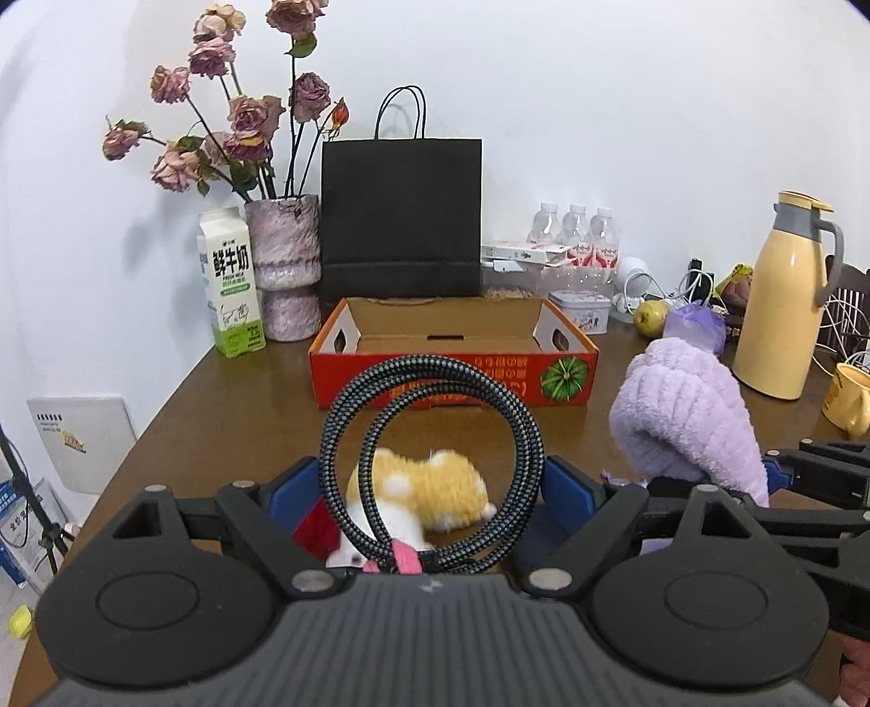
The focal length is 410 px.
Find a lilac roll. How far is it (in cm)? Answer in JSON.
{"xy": [685, 414], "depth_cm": 13.3}
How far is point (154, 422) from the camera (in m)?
0.415
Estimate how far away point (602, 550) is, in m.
0.067
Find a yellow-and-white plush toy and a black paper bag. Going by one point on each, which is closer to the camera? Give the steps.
Yellow-and-white plush toy: pixel (435, 484), depth ~ 27.4 cm
Black paper bag: pixel (403, 218), depth ~ 60.3 cm
Depths: 27.4 < 60.3
Closer to the camera: yellow-and-white plush toy
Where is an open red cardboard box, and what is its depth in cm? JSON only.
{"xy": [430, 342], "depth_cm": 64.1}
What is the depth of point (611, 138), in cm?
67.3
